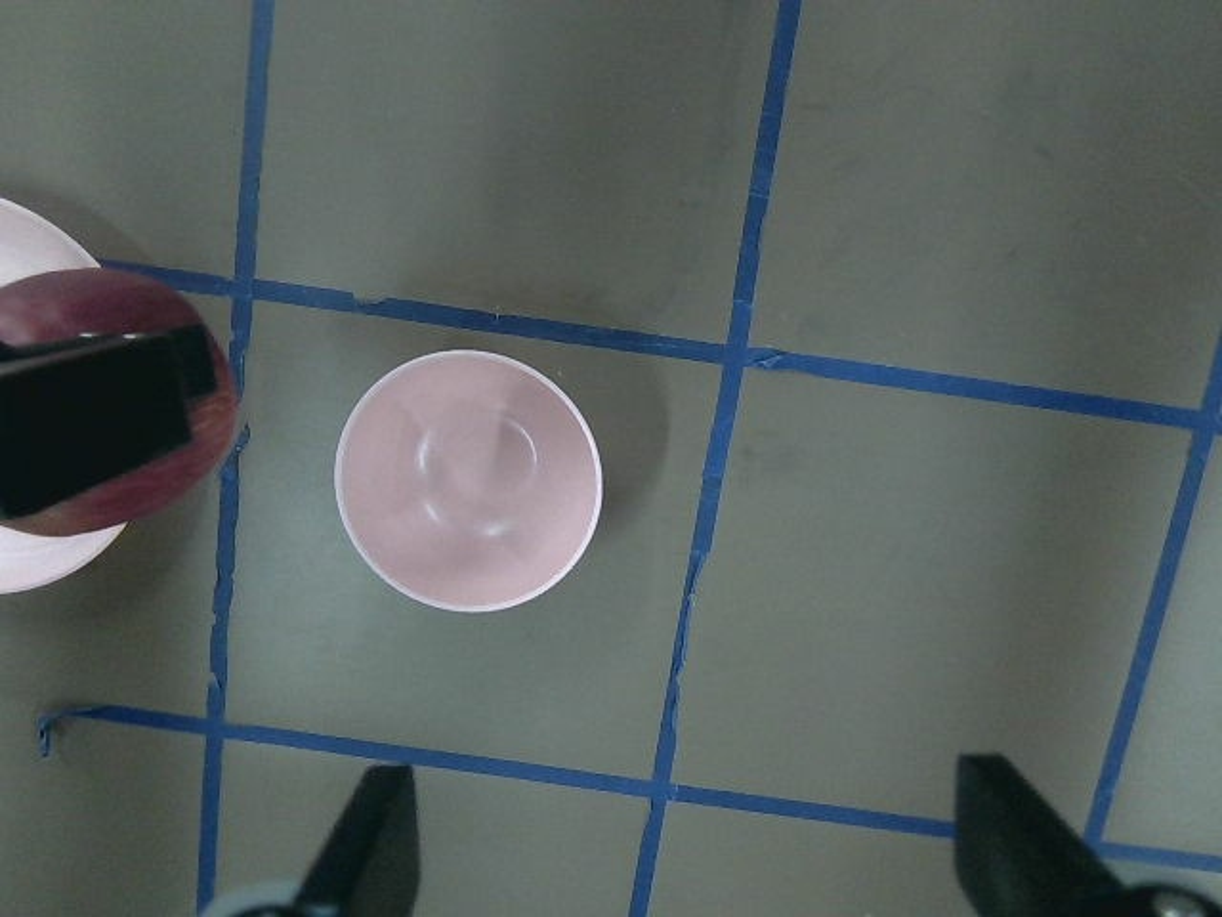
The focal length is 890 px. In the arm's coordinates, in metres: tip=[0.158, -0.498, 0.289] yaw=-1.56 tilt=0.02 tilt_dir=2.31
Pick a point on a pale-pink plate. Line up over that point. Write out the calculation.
Pale-pink plate: at (468, 469)
Where the gripper would land: (652, 508)
Offset right in the image: about -0.092 m
Offset up in the image: about 0.023 m
Image right, in the arm's axes = (cos(yaw), sin(yaw)) = (cos(-1.56), sin(-1.56)) = (0.011, -1.000)
Image up, in the arm's axes = (-sin(yaw), cos(yaw)) = (1.000, 0.011)
Move = offset right * image right + offset up * image up = -0.092 * (0.011, -1.000) + 0.023 * (1.000, 0.011) = (0.022, 0.092) m
New position = tip + move = (0.158, -0.498) + (0.022, 0.092) = (0.180, -0.406) m
Length of the move = sqrt(0.022^2 + 0.092^2) = 0.095 m
Lined up before moving (within 0.02 m)? 0.095 >= 0.02, so no
